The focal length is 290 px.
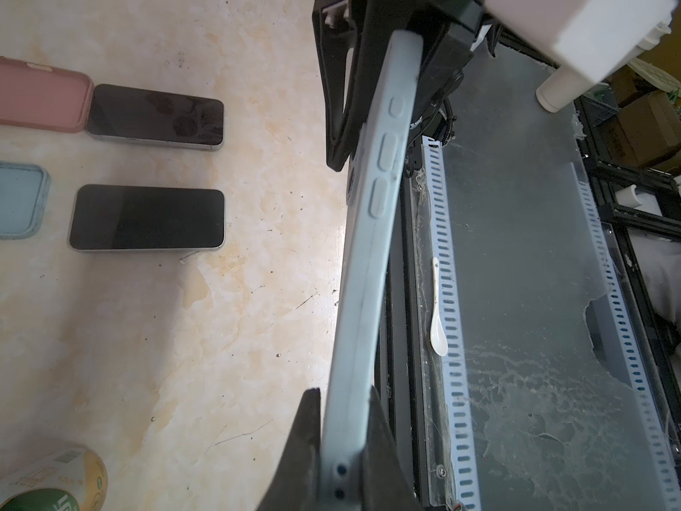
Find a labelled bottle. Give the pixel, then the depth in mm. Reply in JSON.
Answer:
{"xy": [43, 482], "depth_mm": 184}

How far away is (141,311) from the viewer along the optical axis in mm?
288

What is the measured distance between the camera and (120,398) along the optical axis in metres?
0.265

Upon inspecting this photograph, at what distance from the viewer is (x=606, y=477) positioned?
420 millimetres

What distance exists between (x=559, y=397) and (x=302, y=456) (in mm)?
511

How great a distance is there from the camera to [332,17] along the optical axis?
13.6 cm

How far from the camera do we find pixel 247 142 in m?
0.379

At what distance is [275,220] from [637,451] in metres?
0.621

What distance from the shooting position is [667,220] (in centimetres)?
63.5

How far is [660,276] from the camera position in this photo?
0.613 metres

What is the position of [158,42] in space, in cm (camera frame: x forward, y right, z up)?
(37.5, -25.2, 27.4)

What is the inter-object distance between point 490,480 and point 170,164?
527 millimetres

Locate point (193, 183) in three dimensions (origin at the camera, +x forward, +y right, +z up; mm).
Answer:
(339, -180, 83)

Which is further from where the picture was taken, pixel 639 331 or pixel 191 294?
pixel 639 331

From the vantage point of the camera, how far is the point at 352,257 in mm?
73

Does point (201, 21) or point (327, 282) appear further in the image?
point (201, 21)

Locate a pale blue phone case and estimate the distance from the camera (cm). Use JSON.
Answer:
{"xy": [365, 265], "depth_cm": 7.3}

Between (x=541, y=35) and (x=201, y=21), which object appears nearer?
(x=541, y=35)

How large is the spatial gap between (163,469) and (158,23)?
0.511 metres
